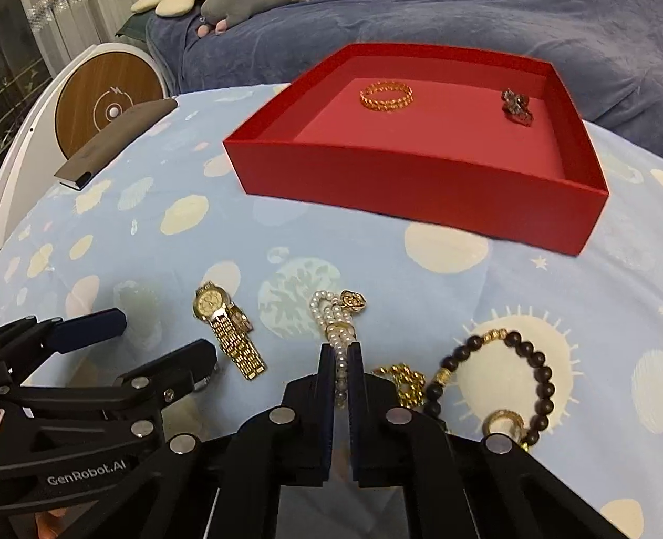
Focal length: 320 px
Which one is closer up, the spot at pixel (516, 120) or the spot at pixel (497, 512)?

the spot at pixel (497, 512)

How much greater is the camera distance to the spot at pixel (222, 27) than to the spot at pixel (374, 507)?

71.8 cm

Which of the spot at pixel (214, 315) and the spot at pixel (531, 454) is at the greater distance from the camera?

the spot at pixel (214, 315)

